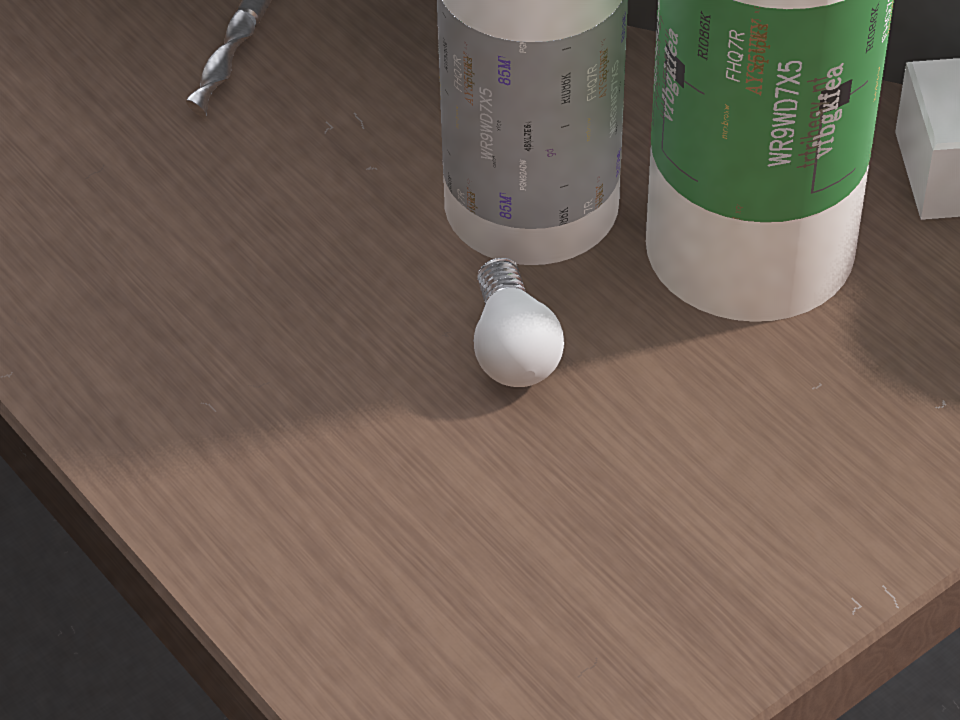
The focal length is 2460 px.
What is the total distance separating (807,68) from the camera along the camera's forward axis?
616 mm

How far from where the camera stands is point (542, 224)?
690 mm

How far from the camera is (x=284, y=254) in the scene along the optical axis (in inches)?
27.82

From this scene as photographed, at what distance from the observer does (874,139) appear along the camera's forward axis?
28.89 inches

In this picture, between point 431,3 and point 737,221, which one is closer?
point 737,221

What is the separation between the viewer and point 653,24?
764mm

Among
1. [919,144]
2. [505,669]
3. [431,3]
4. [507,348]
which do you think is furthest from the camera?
[431,3]

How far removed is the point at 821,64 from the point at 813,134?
0.96 inches

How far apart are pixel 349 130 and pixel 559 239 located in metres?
0.083

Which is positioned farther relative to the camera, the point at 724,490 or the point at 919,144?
the point at 919,144

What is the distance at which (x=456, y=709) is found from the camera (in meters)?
0.606

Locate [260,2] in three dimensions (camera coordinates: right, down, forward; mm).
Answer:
(-68, -111, 767)

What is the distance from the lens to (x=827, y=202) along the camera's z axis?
658mm

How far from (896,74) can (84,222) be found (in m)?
0.248

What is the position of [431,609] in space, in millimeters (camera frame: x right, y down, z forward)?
(-12, 63, 626)

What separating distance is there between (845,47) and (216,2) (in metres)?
0.241

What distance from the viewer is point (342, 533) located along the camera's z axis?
2.105 feet
